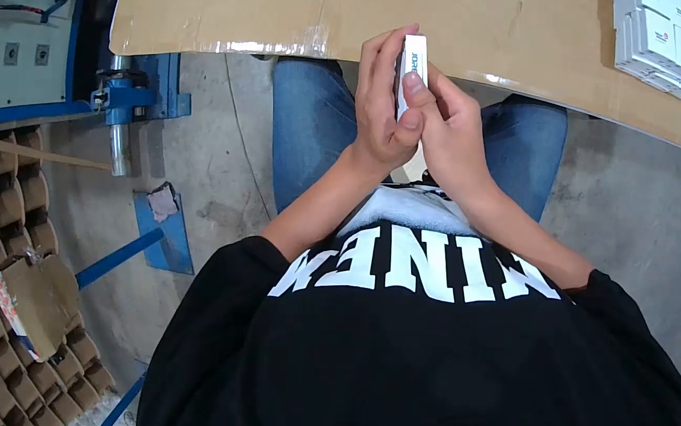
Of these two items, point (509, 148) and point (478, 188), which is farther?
point (509, 148)

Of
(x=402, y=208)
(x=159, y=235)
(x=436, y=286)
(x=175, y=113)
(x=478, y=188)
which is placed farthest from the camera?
(x=159, y=235)

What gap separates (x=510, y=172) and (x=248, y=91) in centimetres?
114.7

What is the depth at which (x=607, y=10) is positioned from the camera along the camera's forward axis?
0.38 meters

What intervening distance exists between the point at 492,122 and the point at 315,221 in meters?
0.49

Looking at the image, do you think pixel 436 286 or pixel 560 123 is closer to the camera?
pixel 436 286

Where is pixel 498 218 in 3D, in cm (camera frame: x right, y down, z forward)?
(15.8, 0.7, 29.6)

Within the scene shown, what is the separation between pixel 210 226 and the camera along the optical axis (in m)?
1.48

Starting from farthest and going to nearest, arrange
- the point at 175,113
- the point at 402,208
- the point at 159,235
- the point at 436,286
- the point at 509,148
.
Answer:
the point at 159,235
the point at 175,113
the point at 509,148
the point at 402,208
the point at 436,286

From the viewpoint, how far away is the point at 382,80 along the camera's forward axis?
27.0 centimetres

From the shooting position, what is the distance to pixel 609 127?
3.353 ft

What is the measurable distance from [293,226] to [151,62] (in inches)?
56.68

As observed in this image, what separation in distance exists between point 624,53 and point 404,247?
57.0 centimetres

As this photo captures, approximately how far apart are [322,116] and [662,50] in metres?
0.65

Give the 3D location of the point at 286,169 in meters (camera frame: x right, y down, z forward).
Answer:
(-0.093, -0.073, 0.548)

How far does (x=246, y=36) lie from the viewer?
0.53 m

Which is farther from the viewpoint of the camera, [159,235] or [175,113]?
[159,235]

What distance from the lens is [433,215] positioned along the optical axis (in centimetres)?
32.7

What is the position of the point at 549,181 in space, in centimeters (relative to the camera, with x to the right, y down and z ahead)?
(39.3, -5.4, 51.2)

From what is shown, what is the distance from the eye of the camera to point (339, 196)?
36.0 cm

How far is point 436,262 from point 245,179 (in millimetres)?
1235

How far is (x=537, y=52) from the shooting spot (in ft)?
1.48

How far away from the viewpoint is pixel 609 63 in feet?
1.37
